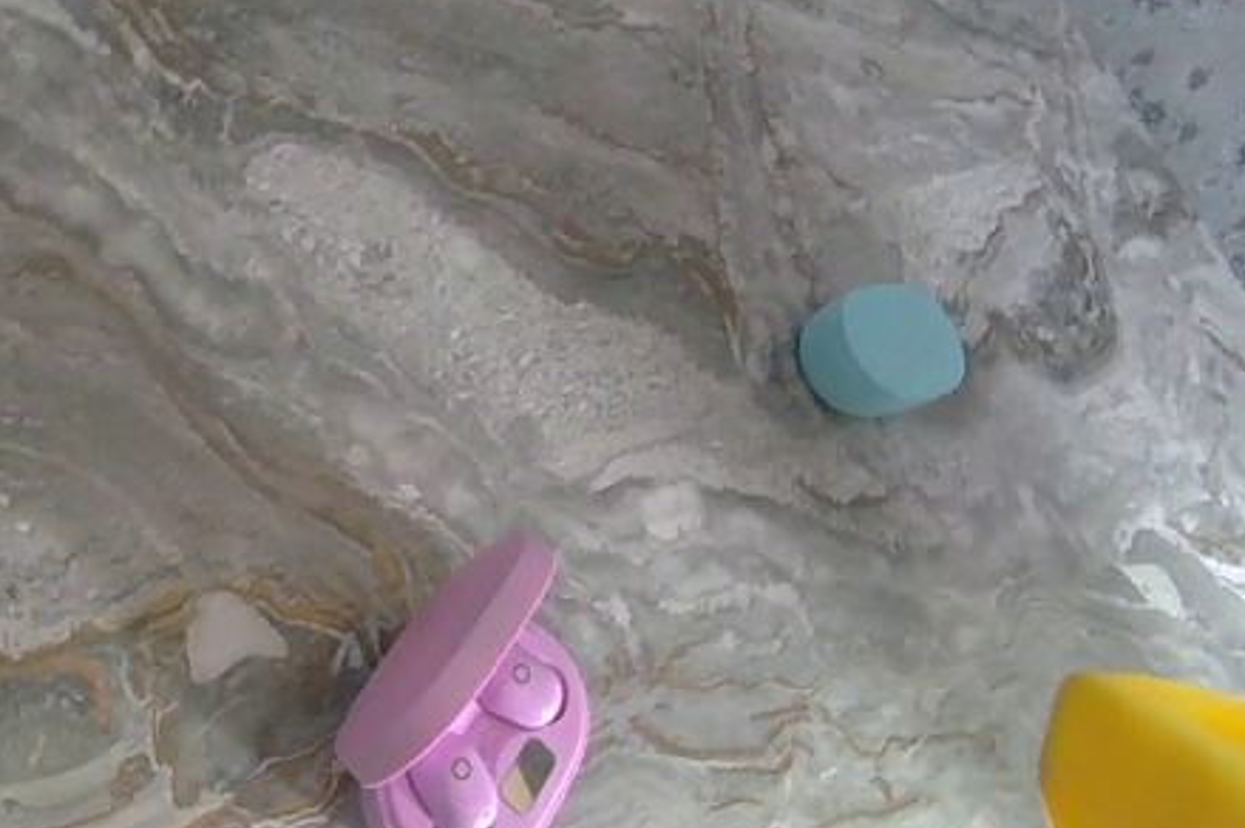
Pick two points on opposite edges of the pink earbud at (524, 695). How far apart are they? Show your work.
Actual span ≈ 1.4 cm
Endpoints: (507, 721), (545, 665)
Apparent span = √((545 − 507)² + (721 − 665)²) = 68 px
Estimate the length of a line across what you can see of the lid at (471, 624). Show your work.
Actual span ≈ 5.6 cm
Endpoints: (351, 771), (538, 543)
Apparent span = √((538 − 351)² + (771 − 543)²) = 295 px
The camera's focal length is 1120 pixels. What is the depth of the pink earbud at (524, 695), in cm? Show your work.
Distance = focal length × actual span ÷ apparent span = 1120 × 1.4 ÷ 68 = 23.1 cm
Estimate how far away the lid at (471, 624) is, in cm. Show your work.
Distance = focal length × actual span ÷ apparent span = 1120 × 5.6 ÷ 295 = 21.3 cm
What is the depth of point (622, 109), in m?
0.379
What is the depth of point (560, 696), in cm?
24.3
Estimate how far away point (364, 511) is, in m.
0.263
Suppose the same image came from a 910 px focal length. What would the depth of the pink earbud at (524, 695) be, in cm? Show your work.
Distance = focal length × actual span ÷ apparent span = 910 × 1.4 ÷ 68 = 18.7 cm
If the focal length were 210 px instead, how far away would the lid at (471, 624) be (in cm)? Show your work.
Distance = focal length × actual span ÷ apparent span = 210 × 5.6 ÷ 295 = 4.0 cm
